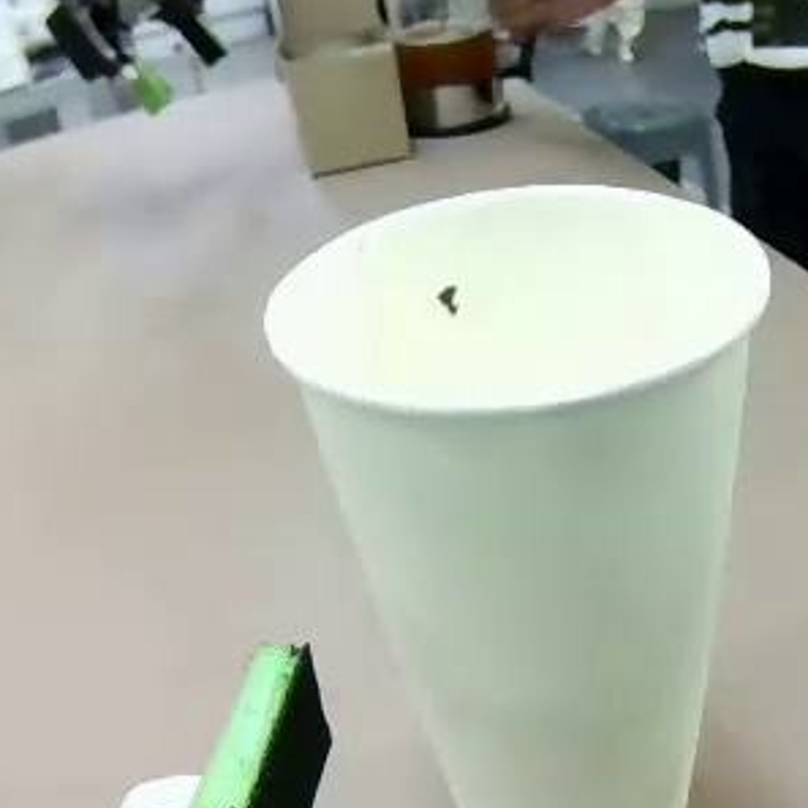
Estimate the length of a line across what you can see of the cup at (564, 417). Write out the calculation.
Real size: about 13.4 cm
Endpoints: (474, 193), (697, 749)
Apparent size = sqrt((697 - 474)^2 + (749 - 193)^2) = 599 px
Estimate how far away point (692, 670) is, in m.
0.198
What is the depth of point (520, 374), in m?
0.219
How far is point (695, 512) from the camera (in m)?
0.168
